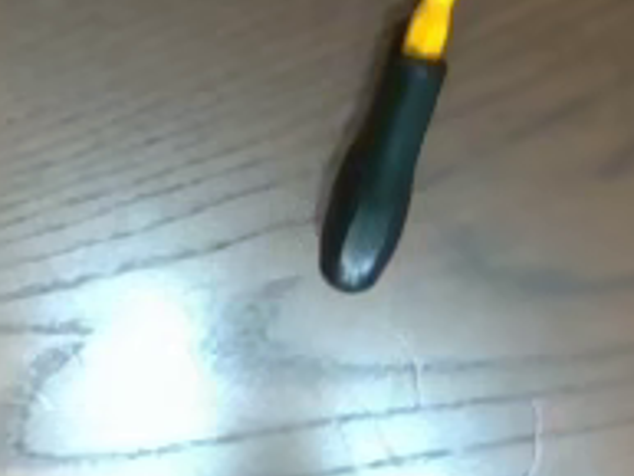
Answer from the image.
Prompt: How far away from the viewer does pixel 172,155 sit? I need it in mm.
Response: The depth is 331 millimeters.

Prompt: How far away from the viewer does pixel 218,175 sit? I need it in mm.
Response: The depth is 334 millimeters.

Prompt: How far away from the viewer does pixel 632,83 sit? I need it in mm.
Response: The depth is 324 millimeters.

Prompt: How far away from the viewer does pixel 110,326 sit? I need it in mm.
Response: The depth is 354 millimeters.

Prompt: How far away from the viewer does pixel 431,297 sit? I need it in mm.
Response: The depth is 351 millimeters.

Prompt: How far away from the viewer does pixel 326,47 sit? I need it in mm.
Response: The depth is 318 millimeters.

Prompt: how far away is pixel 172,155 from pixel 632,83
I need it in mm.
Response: They're about 140 millimeters apart.

